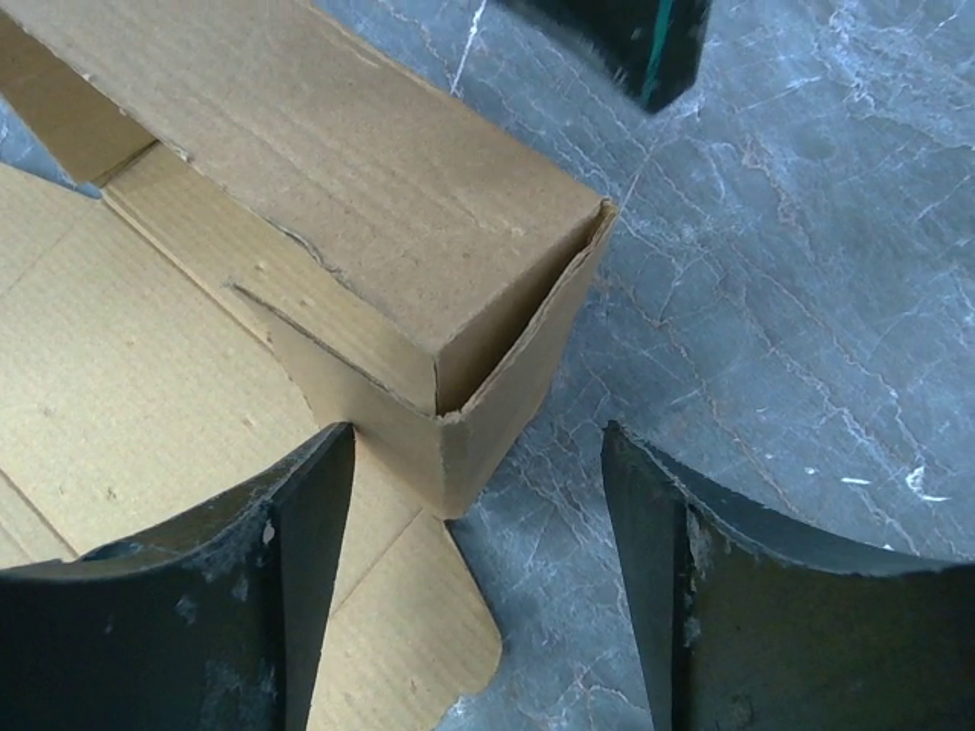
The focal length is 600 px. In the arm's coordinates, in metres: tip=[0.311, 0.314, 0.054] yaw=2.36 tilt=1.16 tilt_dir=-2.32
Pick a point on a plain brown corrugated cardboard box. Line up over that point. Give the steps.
Plain brown corrugated cardboard box: at (326, 206)
Where the gripper would land: (475, 439)
Gap right in the image ~ -0.021 m
Gap up in the image ~ 0.031 m
Image right, in the arm's axes = (cos(yaw), sin(yaw)) = (cos(2.36), sin(2.36)) = (-0.710, 0.704)
Image up, in the arm's axes = (-sin(yaw), cos(yaw)) = (-0.704, -0.710)
Move = gap right * image right + gap up * image up = -0.021 * (-0.710, 0.704) + 0.031 * (-0.704, -0.710) = (-0.007, -0.037) m
New position = tip + move = (0.311, 0.314) + (-0.007, -0.037) = (0.304, 0.277) m
Distance to move = sqrt((-0.007)**2 + (-0.037)**2) = 0.038 m
Lined up before moving (within 0.02 m)? 0.038 >= 0.02, so no
